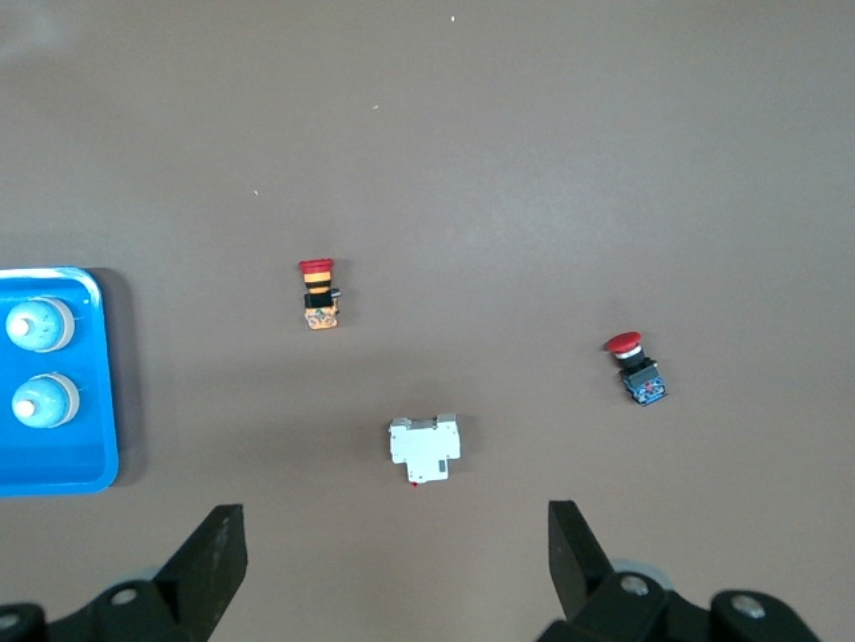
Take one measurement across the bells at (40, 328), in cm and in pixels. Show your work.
Real span ≈ 6.2 cm
Endpoints: (40, 297), (40, 352)
Apparent span = 352 − 297 = 55 px
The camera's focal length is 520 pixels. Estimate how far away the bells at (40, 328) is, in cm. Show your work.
Depth = focal length × real span / apparent span = 520 × 6.2 / 55 = 58.6 cm
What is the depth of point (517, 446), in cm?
61.1
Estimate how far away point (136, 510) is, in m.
0.631
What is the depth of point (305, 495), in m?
0.623
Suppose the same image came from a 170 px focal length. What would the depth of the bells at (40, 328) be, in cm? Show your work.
Depth = focal length × real span / apparent span = 170 × 6.2 / 55 = 19.2 cm
